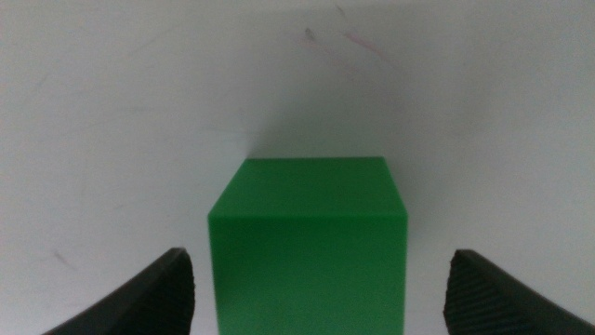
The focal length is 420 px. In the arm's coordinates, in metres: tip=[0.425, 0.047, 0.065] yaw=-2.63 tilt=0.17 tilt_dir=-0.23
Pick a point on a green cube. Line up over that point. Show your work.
Green cube: pixel (308, 244)
Where the gripper would land: (321, 278)
Gap right in the picture ≈ -0.004 m
Gap up in the picture ≈ 0.010 m
Picture right, in the arm's axes = (cos(yaw), sin(yaw)) = (cos(-2.63), sin(-2.63)) = (-0.872, -0.490)
Picture up, in the arm's axes = (-sin(yaw), cos(yaw)) = (0.490, -0.872)
Move = gap right × picture right + gap up × picture up = -0.004 × (-0.872, -0.490) + 0.010 × (0.490, -0.872) = (0.008, -0.007) m
New position = tip + move = (0.425, 0.047) + (0.008, -0.007) = (0.433, 0.040) m
Length of the move = √(0.008² + (-0.007)²) = 0.011 m
Lined up before moving (within 0.02 m)? 0.011 < 0.02, so yes
